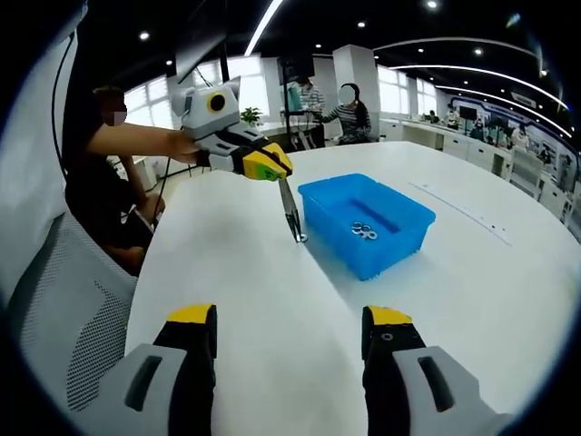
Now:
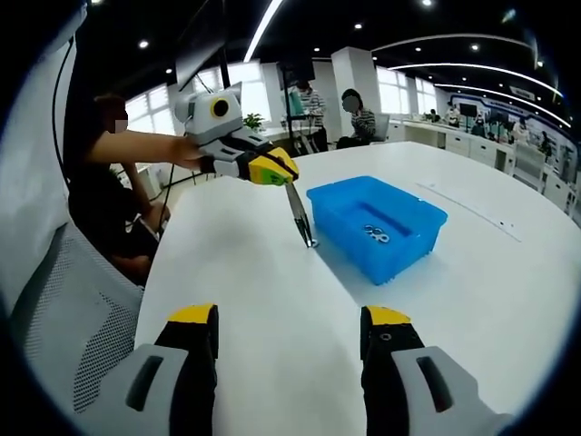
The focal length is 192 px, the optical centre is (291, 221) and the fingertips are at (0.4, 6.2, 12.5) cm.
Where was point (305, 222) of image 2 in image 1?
[296, 217]
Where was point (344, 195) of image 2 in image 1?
[335, 192]
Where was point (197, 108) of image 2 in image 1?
[194, 102]
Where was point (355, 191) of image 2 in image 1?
[346, 187]
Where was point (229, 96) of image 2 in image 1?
[226, 91]
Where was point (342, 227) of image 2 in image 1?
[331, 223]
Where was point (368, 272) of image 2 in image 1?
[354, 268]
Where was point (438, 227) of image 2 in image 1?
[427, 226]
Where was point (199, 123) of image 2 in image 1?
[195, 118]
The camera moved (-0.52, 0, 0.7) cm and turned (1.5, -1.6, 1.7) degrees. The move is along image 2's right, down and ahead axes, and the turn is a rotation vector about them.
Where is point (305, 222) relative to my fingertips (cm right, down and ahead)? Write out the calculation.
Same point in image 1: (296, 217)
Lens distortion: small
Corrected for the turn = (296, 217) rotated by (-1.5, 1.6, -1.7) degrees = (301, 222)
Parallax in x = 301 - 305 = -4 px, too small to triangulate
Depth by eye ≈ 22.7 cm
Right of the camera = (x - centre x) · depth / focal length = (305 - 291) · 22.7 / 192 = 1.7 cm
Down from the camera = (y - centre y) · depth / focal length = (222 - 221) · 22.7 / 192 = 0.1 cm
Offset = (right, down, depth) - fingertips = (1.7, 0.1, 22.7) - (0.4, 6.2, 12.5) = (1.3, -6.1, 10.2) cm
Would closing now pinch that exact spot? no
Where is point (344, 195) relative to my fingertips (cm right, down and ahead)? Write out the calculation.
Same point in image 1: (335, 192)
Lens distortion: small
Corrected for the turn = (335, 192) rotated by (-1.5, 1.6, -1.7) degrees = (340, 196)
Parallax in x = 340 - 344 = -4 px, too small to triangulate
Depth by eye ≈ 30.5 cm
Right of the camera ≈ 8.6 cm
Down from the camera ≈ -4.3 cm
Offset = (right, down, depth) - fingertips = (8.6, -4.3, 30.5) - (0.4, 6.2, 12.5) = (8.2, -10.5, 18.0) cm
Would closing now pinch that exact spot? no
